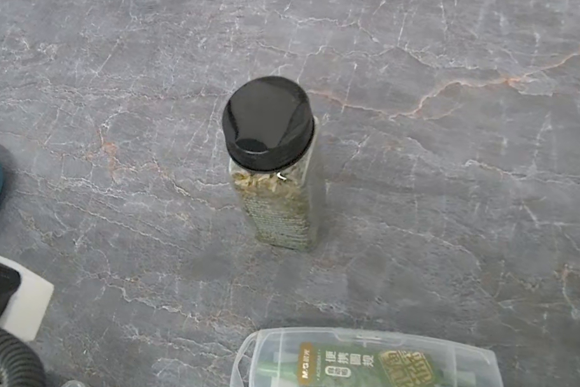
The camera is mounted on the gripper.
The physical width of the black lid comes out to 1.6 in.
